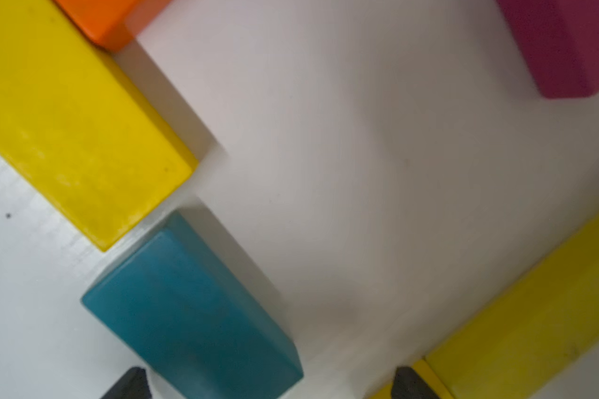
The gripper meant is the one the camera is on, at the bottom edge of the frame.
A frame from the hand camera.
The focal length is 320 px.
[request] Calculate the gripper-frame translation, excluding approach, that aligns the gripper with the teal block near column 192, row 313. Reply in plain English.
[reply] Translate 0.020 m left and 0.028 m up.
